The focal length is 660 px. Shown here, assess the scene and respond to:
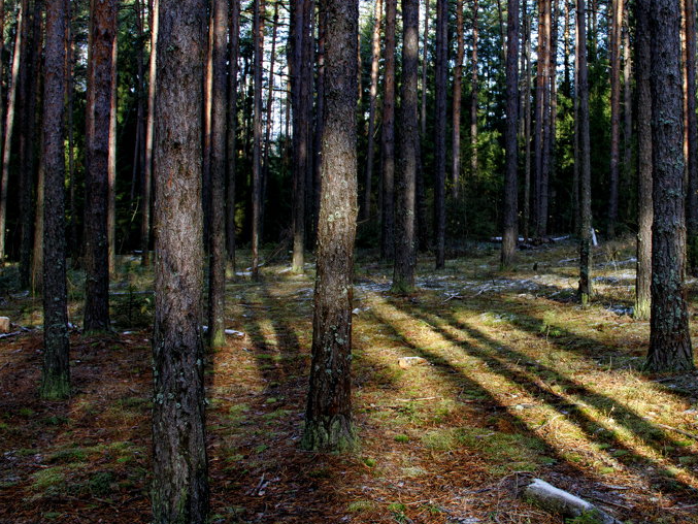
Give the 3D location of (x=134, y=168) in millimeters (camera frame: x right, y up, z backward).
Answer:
(-8661, 3917, -28868)

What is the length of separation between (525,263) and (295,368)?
10.1 meters

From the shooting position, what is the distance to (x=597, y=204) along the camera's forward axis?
27.4 metres

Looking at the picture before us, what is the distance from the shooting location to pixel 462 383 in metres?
6.89

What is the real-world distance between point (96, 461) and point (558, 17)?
30.8 metres

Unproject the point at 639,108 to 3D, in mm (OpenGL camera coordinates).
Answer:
(3406, 1788, -7282)

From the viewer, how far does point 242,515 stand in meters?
4.31

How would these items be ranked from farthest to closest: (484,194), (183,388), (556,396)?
(484,194)
(556,396)
(183,388)

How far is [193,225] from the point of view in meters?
3.71

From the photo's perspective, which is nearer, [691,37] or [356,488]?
[356,488]

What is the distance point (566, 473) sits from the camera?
4.42 m

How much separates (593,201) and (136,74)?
2161 centimetres

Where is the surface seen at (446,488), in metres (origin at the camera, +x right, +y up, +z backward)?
(0.66, -1.49, -4.49)

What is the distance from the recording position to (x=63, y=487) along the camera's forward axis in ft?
16.4

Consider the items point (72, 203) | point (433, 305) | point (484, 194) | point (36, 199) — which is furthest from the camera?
point (484, 194)

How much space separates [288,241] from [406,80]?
32.1 feet

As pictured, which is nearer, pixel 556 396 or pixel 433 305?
pixel 556 396

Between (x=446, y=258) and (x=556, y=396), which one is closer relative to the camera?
(x=556, y=396)

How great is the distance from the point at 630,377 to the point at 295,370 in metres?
3.79

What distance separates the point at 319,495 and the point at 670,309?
3931 mm

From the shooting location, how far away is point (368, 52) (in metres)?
40.1

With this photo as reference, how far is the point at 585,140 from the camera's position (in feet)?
39.9

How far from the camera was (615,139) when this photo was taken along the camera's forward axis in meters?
19.4
